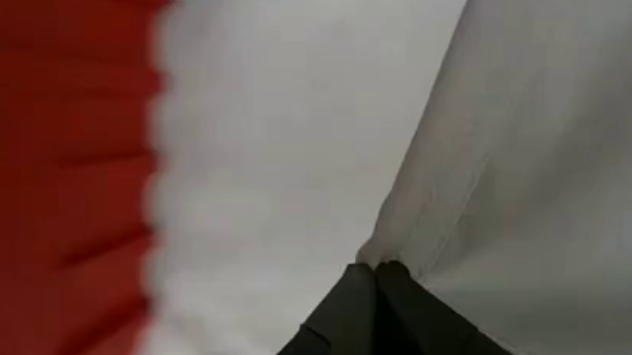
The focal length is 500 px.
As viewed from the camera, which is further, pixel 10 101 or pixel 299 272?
pixel 299 272

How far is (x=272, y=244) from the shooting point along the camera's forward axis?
0.193 metres

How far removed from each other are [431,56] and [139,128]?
0.110 metres

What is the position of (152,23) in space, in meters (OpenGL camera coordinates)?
(-0.062, 0.058, -0.190)

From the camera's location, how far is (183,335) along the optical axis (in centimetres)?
20.9

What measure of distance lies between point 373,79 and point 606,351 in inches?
4.74

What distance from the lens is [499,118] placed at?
16.3 centimetres

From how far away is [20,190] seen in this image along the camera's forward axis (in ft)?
0.445

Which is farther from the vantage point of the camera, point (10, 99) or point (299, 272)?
point (299, 272)

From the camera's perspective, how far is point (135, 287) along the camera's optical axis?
0.199 metres

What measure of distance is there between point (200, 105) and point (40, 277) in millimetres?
85

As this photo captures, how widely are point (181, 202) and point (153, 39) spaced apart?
0.212 feet

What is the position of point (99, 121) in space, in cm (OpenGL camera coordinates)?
(-7.2, 1.9, -16.6)

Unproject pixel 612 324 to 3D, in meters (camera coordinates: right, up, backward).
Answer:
(0.097, -0.048, -0.162)

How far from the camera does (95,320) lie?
0.174 m

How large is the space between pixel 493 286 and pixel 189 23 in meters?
0.147

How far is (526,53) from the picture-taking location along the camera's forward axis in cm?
15.9

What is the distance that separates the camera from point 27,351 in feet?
0.468

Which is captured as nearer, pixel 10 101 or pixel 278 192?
pixel 10 101

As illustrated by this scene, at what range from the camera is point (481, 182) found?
166 millimetres

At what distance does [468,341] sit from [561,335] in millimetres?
119
